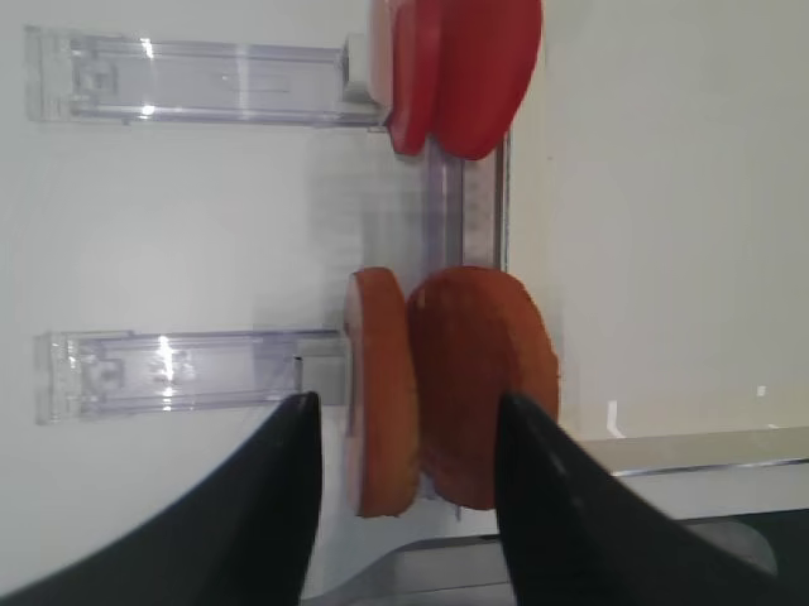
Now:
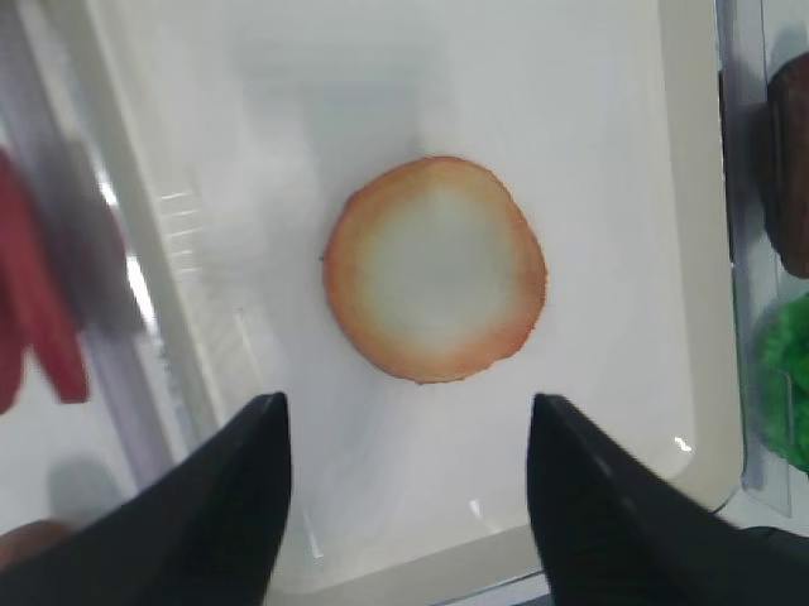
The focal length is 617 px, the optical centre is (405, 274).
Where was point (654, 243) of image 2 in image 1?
out of view
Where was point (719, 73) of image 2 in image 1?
out of view
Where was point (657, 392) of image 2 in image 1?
out of view
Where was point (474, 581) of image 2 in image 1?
[680, 463]
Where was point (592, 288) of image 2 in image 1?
out of view
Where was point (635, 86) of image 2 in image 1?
out of view
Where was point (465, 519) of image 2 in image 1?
[672, 408]
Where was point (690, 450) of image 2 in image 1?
out of view
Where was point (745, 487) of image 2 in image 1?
out of view
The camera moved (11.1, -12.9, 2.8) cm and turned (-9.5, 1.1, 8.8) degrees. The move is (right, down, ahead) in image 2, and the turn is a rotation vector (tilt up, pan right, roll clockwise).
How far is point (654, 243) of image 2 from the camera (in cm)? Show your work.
Same point in image 1: out of view, so can't triangulate
Depth ≈ 29.9 cm
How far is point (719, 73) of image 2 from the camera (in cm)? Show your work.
Same point in image 1: out of view, so can't triangulate
Depth ≈ 27.8 cm
